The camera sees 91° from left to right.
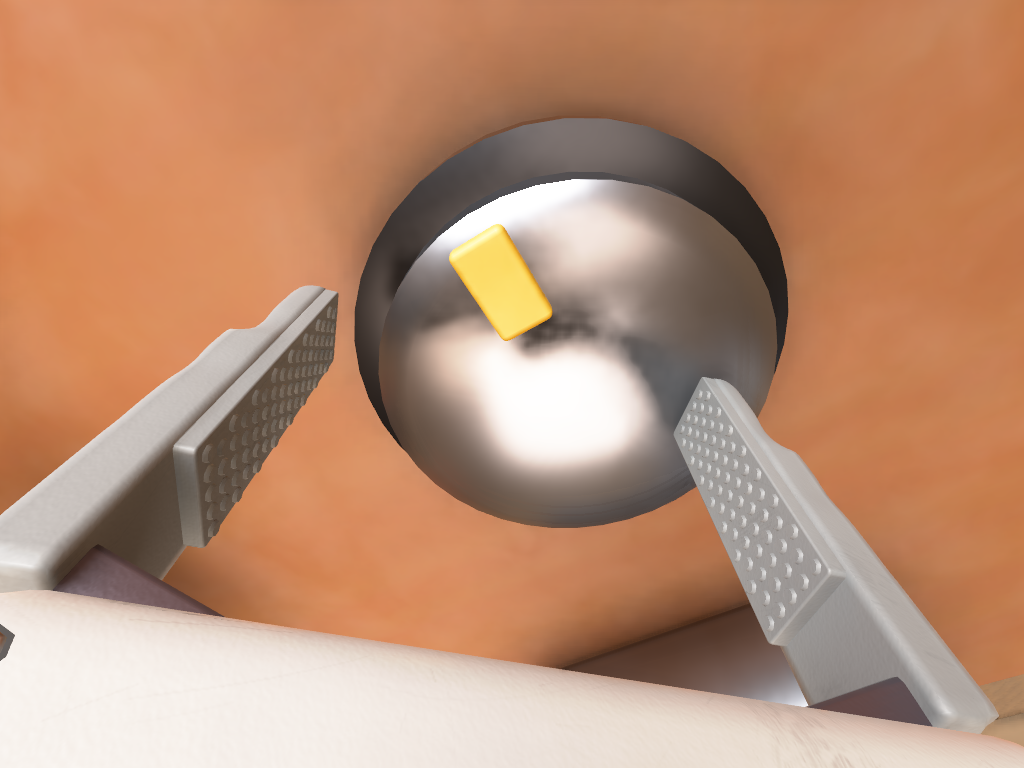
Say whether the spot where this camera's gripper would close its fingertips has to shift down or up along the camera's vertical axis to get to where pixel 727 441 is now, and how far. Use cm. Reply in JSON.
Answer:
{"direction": "down", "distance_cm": 1.9}

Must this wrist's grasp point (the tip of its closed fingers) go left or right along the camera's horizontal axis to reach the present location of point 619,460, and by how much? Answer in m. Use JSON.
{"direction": "right", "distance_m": 0.033}

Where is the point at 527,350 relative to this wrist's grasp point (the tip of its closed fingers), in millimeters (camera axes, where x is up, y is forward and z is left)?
(5, -4, -2)

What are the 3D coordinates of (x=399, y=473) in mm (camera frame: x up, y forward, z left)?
(-40, 227, 51)

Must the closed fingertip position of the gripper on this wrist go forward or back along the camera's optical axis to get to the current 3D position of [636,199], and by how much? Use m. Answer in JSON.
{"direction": "back", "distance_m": 0.018}

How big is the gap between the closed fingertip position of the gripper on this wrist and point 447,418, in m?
0.028

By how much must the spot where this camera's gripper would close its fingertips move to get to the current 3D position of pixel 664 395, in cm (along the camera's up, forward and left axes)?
(-0.8, 0.4, -4.4)

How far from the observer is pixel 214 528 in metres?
0.086

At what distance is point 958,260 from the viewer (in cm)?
17.9

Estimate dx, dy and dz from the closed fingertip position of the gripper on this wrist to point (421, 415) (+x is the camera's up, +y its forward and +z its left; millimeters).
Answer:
(-14, 9, 30)

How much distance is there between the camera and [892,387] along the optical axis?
205 mm

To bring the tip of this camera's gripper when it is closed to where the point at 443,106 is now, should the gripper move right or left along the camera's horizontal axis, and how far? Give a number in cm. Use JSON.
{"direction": "left", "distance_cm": 2.3}

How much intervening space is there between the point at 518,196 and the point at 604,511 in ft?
0.357

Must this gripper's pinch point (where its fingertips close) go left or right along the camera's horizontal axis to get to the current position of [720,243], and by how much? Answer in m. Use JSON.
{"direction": "right", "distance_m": 0.054}

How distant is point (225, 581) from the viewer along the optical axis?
0.865 ft

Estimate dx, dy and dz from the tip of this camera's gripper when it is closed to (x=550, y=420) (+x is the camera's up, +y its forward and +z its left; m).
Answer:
(-0.016, 0.007, -0.010)

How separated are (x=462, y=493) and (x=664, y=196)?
0.370 feet

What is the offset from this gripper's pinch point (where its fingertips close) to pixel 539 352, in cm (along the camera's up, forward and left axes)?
(0.5, -0.4, -0.6)

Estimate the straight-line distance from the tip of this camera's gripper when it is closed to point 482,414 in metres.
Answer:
0.019

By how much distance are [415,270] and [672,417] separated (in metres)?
0.088
